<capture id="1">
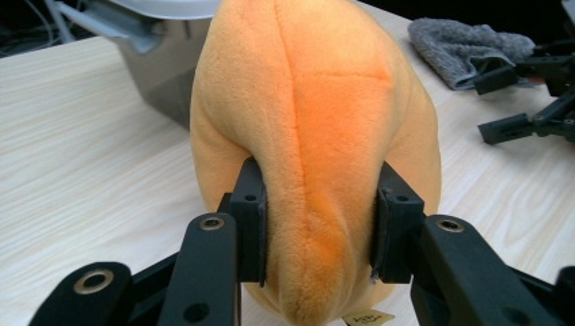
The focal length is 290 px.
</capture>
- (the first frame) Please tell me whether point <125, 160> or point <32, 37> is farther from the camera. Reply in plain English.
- Of point <125, 160> and point <32, 37>, the one farther from the camera is point <32, 37>.
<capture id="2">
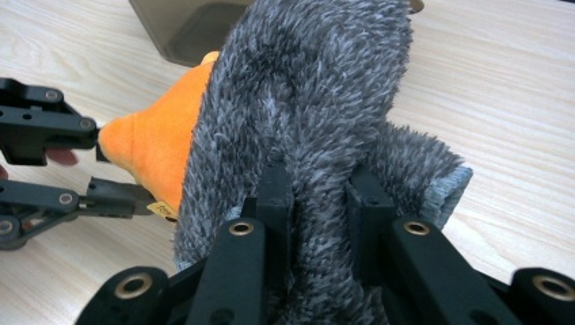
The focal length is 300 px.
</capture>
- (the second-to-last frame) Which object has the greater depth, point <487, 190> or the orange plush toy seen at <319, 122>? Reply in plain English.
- In terms of distance to the camera, between point <487, 190> and the orange plush toy seen at <319, 122> the larger belongs to point <487, 190>.
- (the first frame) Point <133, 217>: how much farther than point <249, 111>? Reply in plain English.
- The depth of point <133, 217> exceeds that of point <249, 111> by 0.138 metres.
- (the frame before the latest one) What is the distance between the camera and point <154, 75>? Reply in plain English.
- Looking through the camera, point <154, 75> is about 0.264 metres away.
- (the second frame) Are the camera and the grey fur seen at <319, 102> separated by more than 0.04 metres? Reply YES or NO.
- YES.
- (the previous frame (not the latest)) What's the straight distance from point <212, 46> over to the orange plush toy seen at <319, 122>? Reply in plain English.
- Point <212, 46> and the orange plush toy seen at <319, 122> sit about 0.044 metres from each other.
